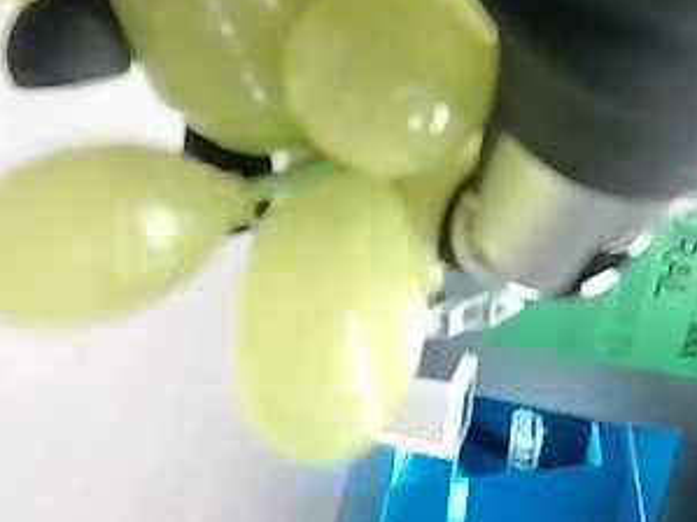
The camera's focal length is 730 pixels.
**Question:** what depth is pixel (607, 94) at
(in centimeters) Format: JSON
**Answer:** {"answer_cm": 6.9}

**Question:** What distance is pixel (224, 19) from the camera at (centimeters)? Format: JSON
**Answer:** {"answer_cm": 10.2}

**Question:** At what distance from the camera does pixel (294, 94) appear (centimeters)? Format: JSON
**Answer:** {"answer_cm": 9.7}

